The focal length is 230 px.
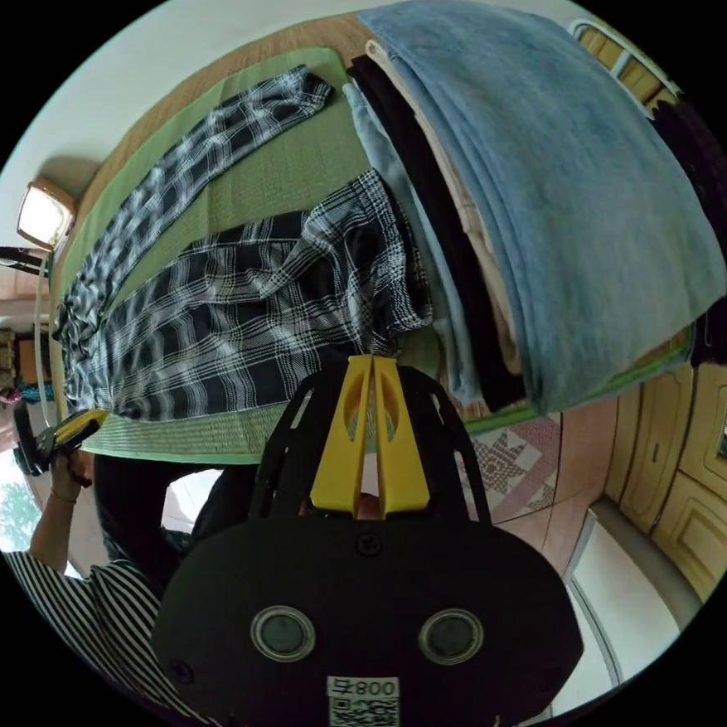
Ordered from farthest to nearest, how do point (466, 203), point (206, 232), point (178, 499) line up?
point (178, 499), point (206, 232), point (466, 203)

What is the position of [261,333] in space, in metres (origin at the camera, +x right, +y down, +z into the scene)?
(-0.100, -0.029, 0.216)

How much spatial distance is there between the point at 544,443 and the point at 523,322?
92.8 cm

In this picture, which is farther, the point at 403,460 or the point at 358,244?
the point at 358,244

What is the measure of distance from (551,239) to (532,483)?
1.09 m

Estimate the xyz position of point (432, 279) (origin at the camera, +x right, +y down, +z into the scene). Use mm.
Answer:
(58, -72, 187)

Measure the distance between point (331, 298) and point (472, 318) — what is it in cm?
11.9

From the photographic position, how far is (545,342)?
102mm

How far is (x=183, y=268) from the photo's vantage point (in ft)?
0.74

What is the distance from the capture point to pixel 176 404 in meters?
0.25

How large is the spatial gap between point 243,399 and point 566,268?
0.29 metres

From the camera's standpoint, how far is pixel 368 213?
164 millimetres

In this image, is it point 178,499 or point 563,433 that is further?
point 178,499

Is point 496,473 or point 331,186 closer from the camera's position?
point 331,186

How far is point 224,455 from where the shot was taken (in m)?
0.25

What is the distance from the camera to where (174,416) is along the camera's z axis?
256 mm

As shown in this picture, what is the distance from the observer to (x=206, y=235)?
0.23 meters

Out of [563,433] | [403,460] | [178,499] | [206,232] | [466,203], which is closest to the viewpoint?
[403,460]

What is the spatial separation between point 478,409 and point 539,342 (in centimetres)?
10.6

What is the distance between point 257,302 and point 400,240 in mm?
147

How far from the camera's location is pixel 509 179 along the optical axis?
80 millimetres

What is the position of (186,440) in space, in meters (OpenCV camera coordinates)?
(-0.249, 0.106, 0.261)

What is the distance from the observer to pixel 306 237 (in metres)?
0.19
